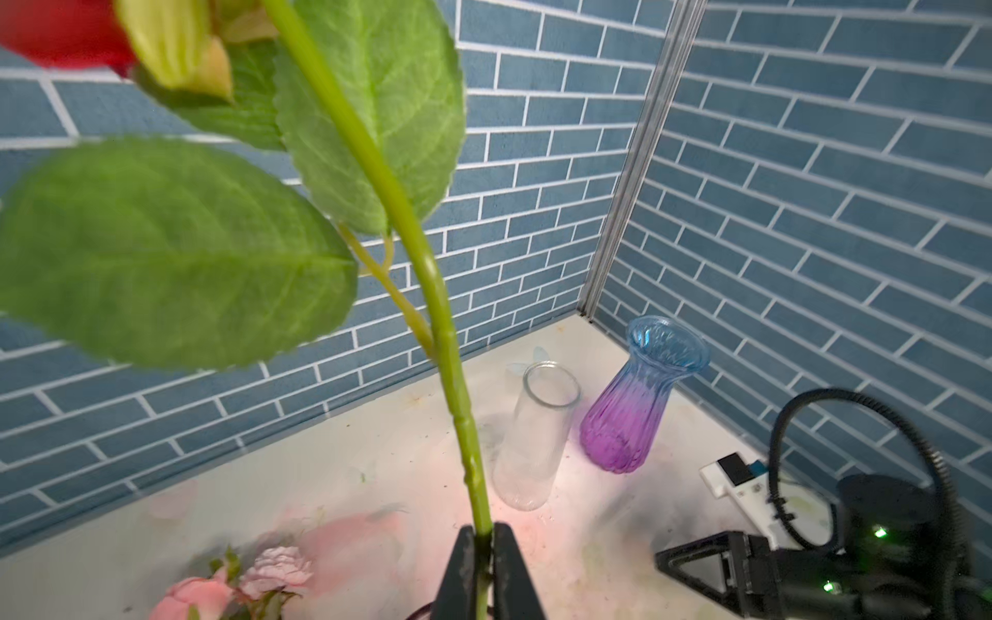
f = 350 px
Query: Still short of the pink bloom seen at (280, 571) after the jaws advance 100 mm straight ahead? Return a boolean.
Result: True
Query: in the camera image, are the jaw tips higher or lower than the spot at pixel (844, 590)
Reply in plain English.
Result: In the camera image, the jaw tips appear higher than the spot at pixel (844, 590).
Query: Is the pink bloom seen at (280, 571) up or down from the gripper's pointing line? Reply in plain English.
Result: You'd move down.
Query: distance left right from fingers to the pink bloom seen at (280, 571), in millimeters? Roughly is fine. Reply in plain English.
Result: 210 mm left.
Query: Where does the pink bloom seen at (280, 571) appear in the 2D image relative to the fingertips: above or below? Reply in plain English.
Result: In the 2D image, the pink bloom seen at (280, 571) is below the fingertips.
